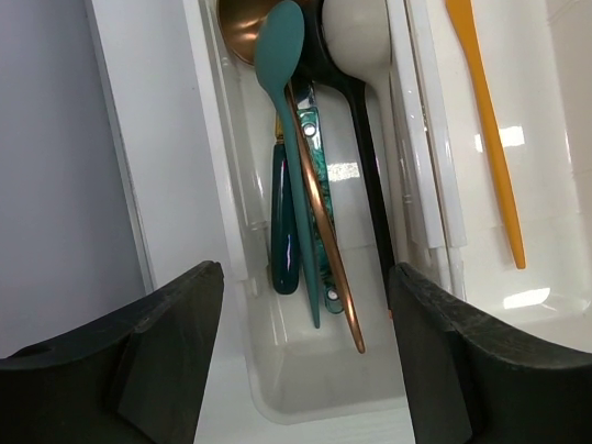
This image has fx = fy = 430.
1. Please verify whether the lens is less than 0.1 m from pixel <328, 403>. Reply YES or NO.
NO
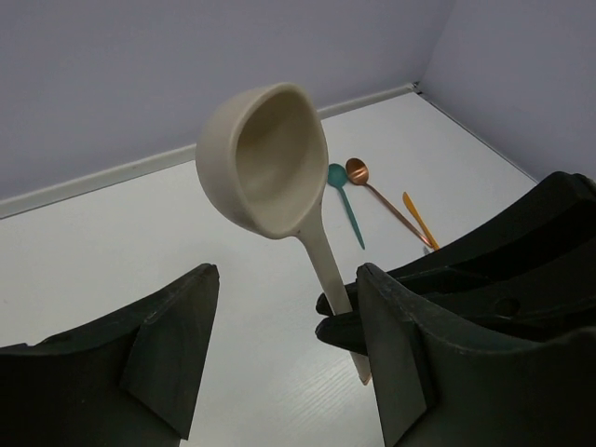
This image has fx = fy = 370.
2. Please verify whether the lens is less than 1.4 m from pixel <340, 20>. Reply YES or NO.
YES
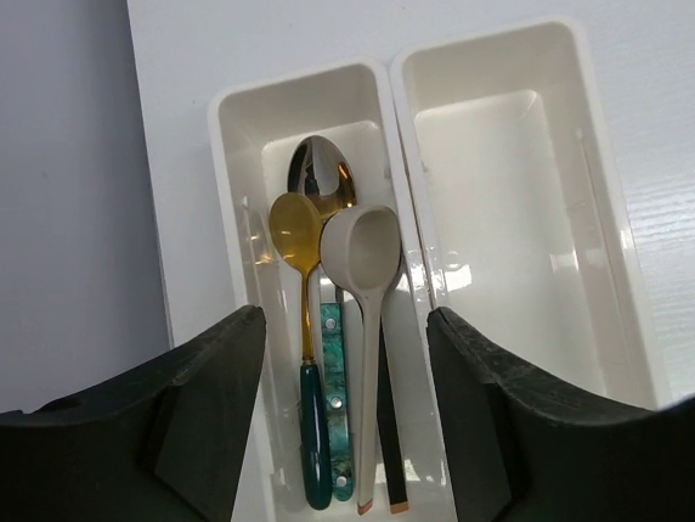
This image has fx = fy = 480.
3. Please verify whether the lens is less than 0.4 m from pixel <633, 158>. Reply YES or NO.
YES
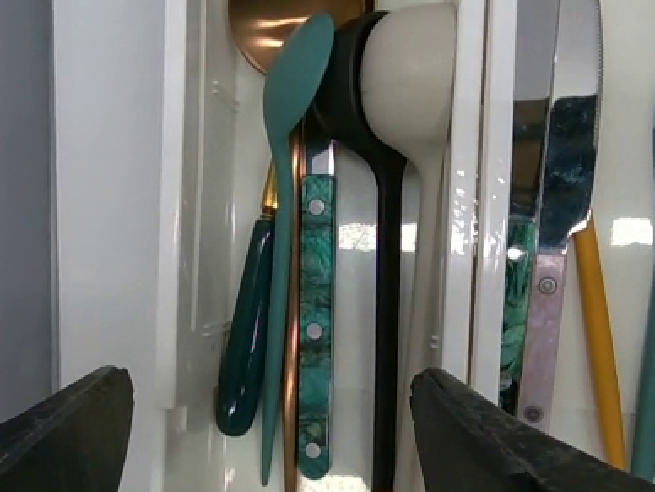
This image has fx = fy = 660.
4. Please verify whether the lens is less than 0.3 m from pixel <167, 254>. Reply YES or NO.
YES
